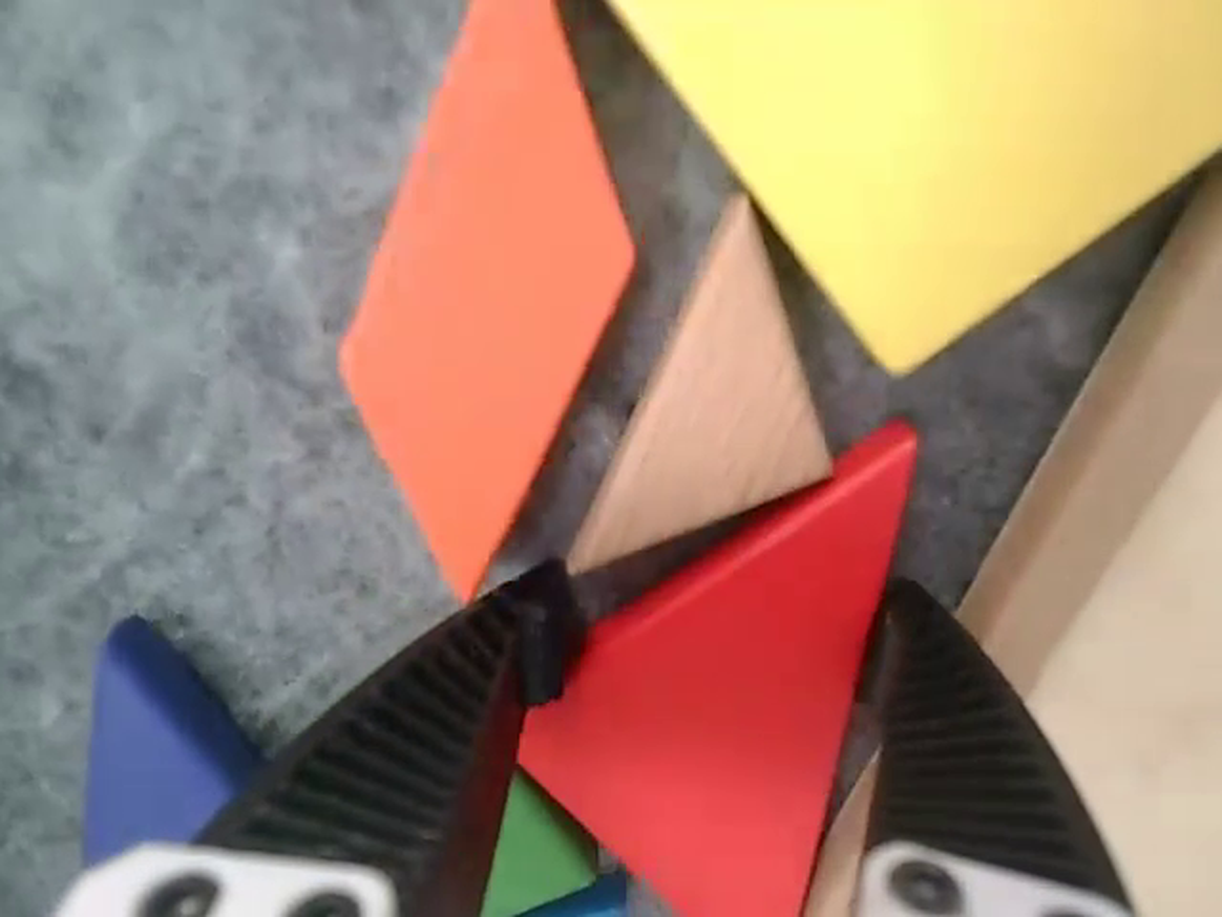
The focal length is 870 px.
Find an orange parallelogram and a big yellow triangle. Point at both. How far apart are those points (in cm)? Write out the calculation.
Orange parallelogram: pixel (487, 373), depth ≈ 10.1 cm
Big yellow triangle: pixel (917, 134), depth ≈ 9.0 cm
Gap in the image plane ≈ 5.2 cm
Depth gap = 10.1 - 9.0 = 1.1 cm
Straight-line distance = sqrt(gap in the image plane^2 + depth gap^2) = sqrt(5.2^2 + 1.1^2) = 5.3 cm
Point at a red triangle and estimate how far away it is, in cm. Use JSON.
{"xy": [736, 669], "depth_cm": 11.7}
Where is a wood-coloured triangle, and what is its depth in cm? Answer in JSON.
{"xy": [716, 409], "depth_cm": 10.3}
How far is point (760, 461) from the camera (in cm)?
10.5
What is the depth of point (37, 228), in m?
0.105
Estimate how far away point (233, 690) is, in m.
0.129
